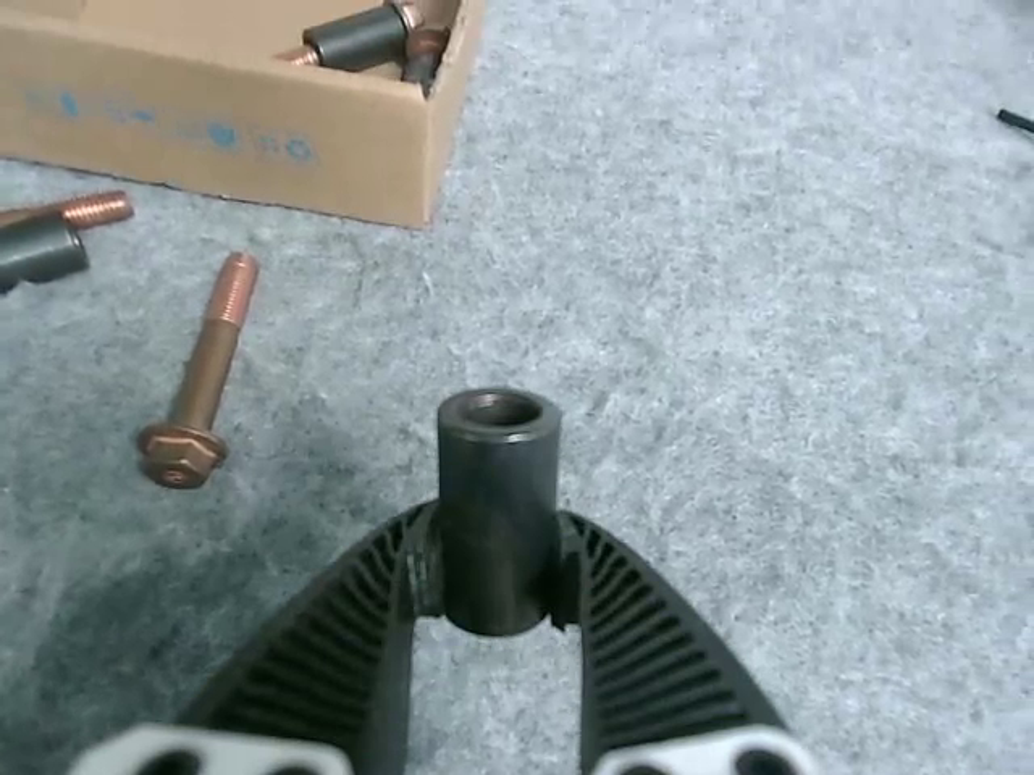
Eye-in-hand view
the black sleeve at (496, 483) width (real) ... 18 mm.
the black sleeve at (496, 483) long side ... 41 mm.
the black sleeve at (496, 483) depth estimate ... 112 mm.
